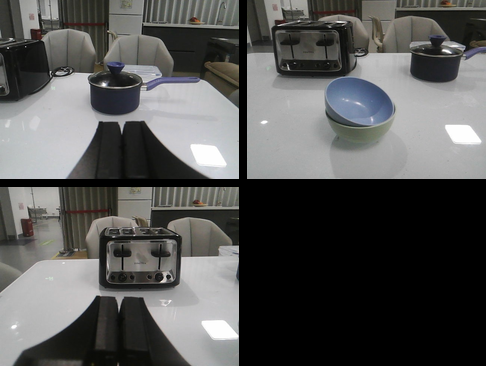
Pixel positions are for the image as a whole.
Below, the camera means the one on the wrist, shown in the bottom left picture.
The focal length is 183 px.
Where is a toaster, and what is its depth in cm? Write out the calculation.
Location: (139, 256)
Endpoints: (99, 257), (180, 257)
Apparent span = 180 - 99 = 81 px
Actual span ≈ 25.4 cm
Distance from the camera = focal length · actual span / apparent span = 183 · 25.4 / 81 = 57.4 cm
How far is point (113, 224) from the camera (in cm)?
165.3
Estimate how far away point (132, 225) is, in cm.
163.0
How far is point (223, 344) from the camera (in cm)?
36.7
